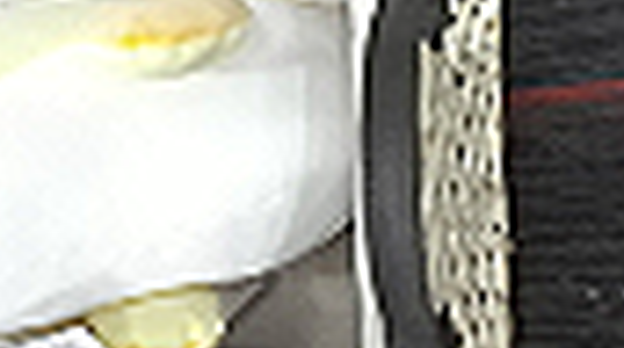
distance camera to pixel (39, 134) = 20.8 centimetres
distance from pixel (475, 235) to pixel (562, 192) = 8.0 centimetres
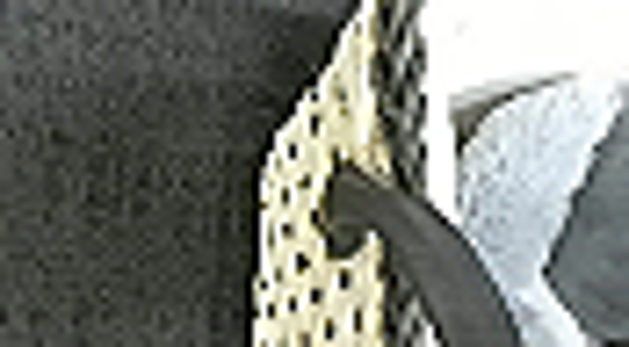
distance camera to pixel (213, 300) = 33.4 centimetres
distance from pixel (198, 46) to pixel (75, 155) = 8.5 centimetres
